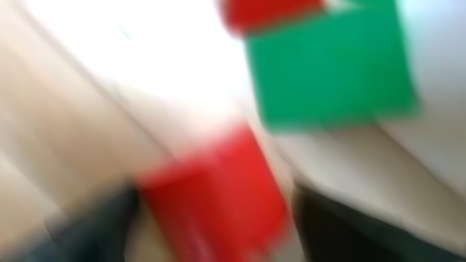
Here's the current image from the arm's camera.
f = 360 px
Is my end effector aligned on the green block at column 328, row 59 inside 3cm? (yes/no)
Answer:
no
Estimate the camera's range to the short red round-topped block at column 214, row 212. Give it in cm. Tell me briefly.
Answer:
Close to 9.2cm.
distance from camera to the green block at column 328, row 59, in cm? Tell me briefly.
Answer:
9.5cm or so.
